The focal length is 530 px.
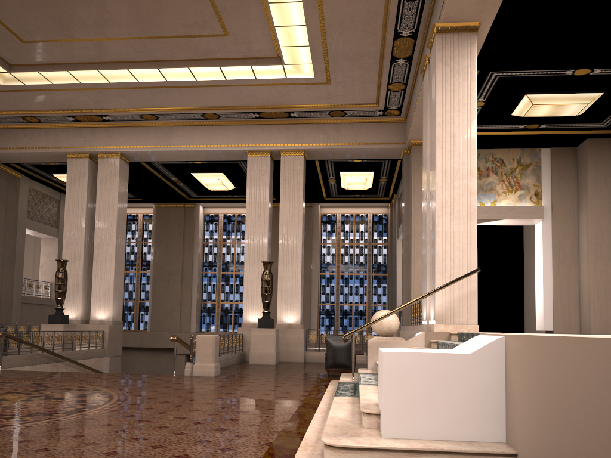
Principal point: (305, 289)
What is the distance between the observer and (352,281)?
22.8 m

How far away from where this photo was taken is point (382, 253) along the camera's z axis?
74.9 ft

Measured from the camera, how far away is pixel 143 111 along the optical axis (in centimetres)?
1545

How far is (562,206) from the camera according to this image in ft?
49.5

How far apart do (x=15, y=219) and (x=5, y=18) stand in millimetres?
9141

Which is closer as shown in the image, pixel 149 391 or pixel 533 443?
pixel 533 443

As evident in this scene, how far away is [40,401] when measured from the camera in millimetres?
6681

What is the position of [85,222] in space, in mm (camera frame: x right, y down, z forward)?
(-6884, -2098, 16414)

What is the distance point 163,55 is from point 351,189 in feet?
32.7

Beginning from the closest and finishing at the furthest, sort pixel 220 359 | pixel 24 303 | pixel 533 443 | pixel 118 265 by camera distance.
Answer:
1. pixel 533 443
2. pixel 220 359
3. pixel 118 265
4. pixel 24 303

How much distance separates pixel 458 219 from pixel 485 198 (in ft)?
23.2

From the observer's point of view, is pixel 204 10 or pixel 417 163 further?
pixel 417 163

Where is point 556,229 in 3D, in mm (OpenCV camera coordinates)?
(7184, -1719, 15051)

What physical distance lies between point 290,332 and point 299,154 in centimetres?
540

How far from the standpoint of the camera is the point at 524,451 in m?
3.54

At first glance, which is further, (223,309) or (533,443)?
(223,309)

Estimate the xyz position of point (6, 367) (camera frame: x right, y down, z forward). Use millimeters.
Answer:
(-6384, 1663, 11238)

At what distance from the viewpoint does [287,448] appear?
4289 millimetres

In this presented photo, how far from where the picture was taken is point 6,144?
16.7 m

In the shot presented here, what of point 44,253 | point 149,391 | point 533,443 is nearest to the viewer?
point 533,443

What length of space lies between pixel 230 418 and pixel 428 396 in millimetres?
2416

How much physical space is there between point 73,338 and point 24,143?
23.0ft

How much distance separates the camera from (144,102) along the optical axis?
15.0 metres
